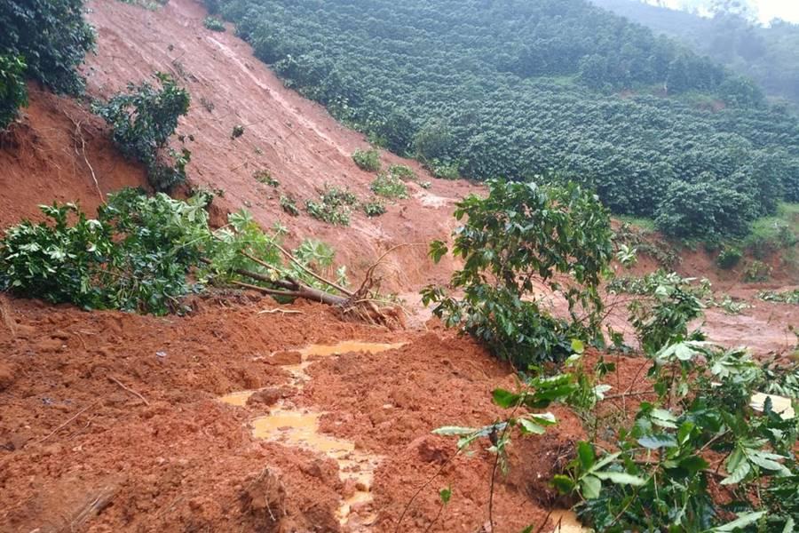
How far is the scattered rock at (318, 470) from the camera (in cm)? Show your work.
Edges: (302, 463), (336, 475)
Physical size ≈ 19.6 cm
Apparent size = √((336 − 302)² + (475 − 463)²) = 36 px
Focal length ≈ 540 px
Distance = focal length × physical size / apparent size = 540 × 19.6 / 36 = 294.0 cm
